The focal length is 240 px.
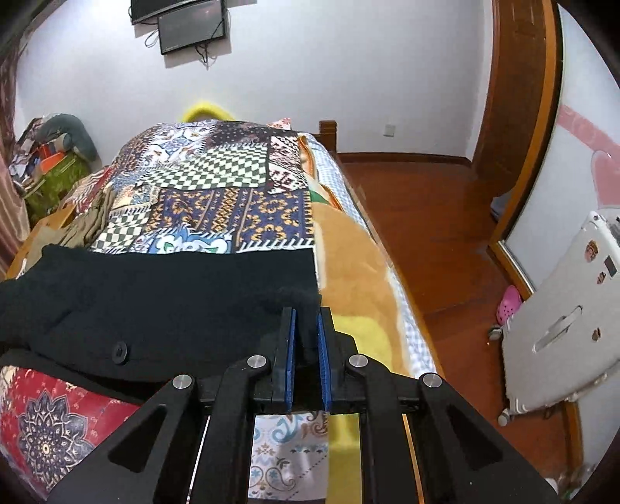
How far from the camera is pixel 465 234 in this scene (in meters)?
1.138

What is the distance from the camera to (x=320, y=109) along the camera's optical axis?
1388 mm

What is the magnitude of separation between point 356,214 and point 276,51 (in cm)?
127.7

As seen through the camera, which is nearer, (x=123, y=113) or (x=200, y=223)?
(x=200, y=223)

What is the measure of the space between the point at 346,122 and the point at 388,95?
1.271 feet

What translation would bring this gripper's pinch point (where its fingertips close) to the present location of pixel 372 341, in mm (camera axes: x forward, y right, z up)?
(102, 71, -52)

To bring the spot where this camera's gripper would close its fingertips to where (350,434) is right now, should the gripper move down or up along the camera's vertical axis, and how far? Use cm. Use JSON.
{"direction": "down", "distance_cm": 10.6}

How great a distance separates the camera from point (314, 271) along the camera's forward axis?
259 millimetres

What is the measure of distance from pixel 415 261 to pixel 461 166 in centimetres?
146.7

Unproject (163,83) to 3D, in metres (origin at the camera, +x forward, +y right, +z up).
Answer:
(1.017, -0.887, 1.092)

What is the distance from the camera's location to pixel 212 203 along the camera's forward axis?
0.380 metres

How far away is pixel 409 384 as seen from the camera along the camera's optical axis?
0.067 metres

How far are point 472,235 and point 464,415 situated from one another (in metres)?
1.431

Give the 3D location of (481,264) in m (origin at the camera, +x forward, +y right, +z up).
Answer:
(0.983, 0.908, -0.037)

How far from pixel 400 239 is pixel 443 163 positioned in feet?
4.129

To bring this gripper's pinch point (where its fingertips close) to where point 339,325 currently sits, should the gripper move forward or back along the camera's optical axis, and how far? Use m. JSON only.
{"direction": "forward", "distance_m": 0.107}

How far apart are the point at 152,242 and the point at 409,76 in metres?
1.846

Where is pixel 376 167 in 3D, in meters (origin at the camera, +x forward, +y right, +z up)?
(1.632, 0.538, 0.662)

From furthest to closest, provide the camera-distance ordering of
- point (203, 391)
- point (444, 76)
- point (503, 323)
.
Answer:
point (444, 76) > point (503, 323) > point (203, 391)

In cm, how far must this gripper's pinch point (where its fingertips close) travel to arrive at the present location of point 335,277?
14.8

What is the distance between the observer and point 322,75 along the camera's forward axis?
1203mm

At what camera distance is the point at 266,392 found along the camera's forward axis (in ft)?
0.218

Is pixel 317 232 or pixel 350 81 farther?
pixel 350 81

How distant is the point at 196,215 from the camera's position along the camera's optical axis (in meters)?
0.357

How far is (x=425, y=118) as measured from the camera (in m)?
1.499

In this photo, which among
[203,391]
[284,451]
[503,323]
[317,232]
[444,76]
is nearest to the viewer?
[203,391]

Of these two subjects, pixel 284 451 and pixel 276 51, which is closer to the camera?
pixel 284 451
